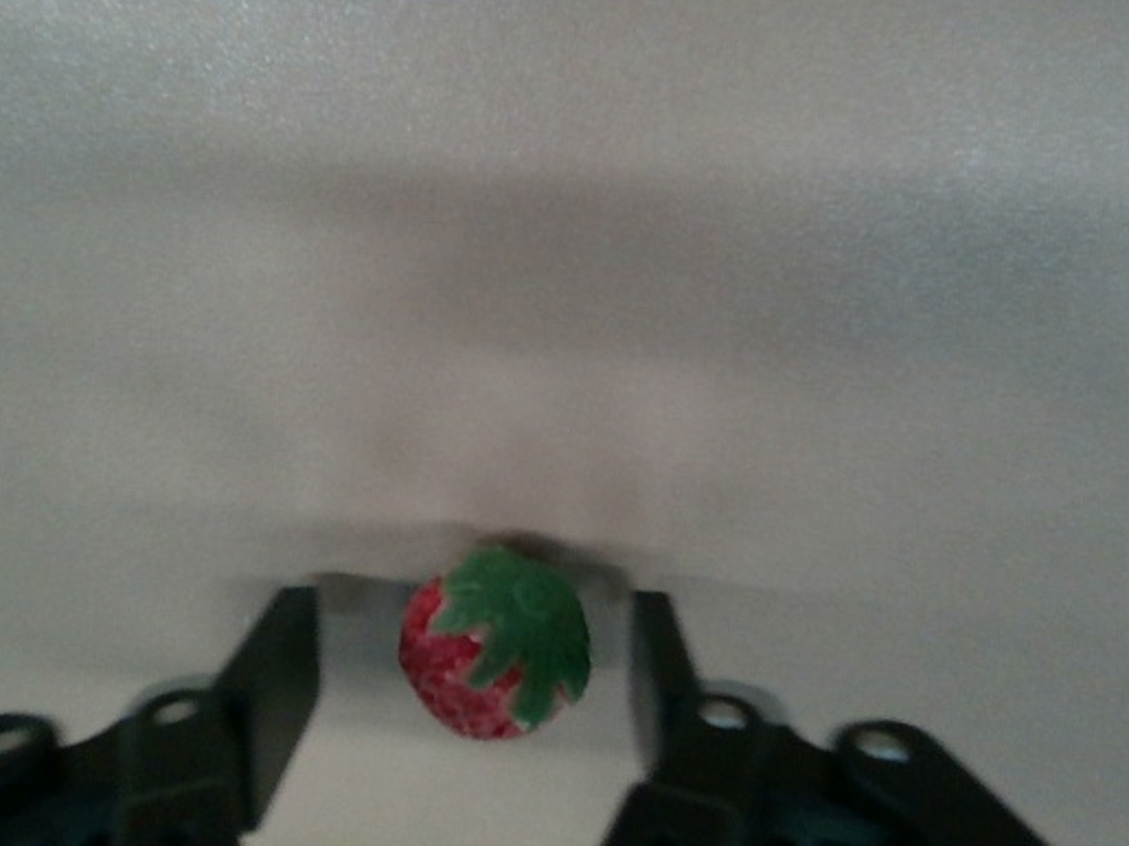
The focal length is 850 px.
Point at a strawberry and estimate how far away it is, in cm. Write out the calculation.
Position in the image: (494, 643)
Edges: (419, 697), (576, 592)
Apparent size = √((576 - 419)² + (697 - 592)²) = 189 px
Real size ≈ 3.1 cm
Depth = focal length · real size / apparent size = 850 · 3.1 / 189 = 13.9 cm
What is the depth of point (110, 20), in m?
0.134
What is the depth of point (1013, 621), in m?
0.159
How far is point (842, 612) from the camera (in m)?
0.158
